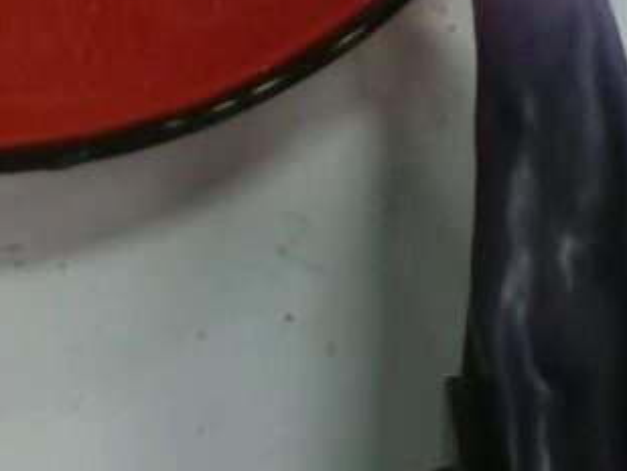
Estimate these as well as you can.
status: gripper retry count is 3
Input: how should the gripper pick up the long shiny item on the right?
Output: grip it gently around the middle so it doesn't get bruised or slip.
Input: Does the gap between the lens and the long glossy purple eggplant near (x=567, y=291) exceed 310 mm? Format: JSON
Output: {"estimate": false}
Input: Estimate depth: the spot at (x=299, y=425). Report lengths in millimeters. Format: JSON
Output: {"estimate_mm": 247}
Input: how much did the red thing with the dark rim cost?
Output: can't tell from the photo
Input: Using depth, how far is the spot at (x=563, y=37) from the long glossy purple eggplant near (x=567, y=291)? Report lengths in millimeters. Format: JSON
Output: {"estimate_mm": 39}
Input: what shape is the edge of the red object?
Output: curved, like part of a circle
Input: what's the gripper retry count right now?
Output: the gripper retry count is 3.
